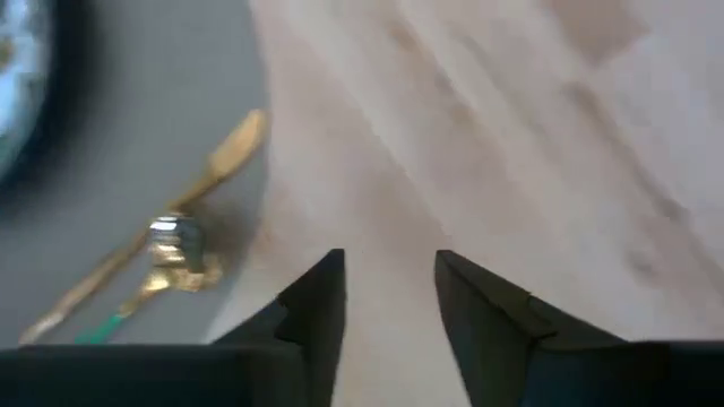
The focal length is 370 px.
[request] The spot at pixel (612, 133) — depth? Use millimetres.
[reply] 176 millimetres
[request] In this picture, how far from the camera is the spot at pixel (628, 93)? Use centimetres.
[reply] 17 centimetres
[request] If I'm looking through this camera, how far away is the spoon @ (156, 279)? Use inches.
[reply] 8 inches
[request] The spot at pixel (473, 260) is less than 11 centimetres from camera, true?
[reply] No
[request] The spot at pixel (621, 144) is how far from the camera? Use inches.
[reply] 7 inches
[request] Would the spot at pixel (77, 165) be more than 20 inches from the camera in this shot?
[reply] No
